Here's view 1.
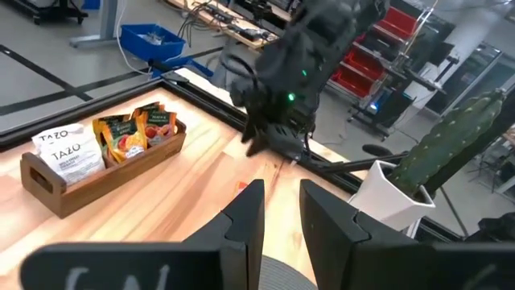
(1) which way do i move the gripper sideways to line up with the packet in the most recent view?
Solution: left
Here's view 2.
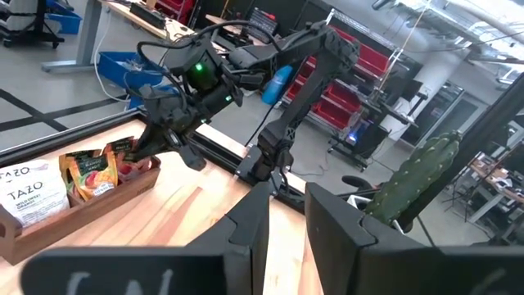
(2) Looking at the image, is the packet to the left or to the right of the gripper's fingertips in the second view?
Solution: left
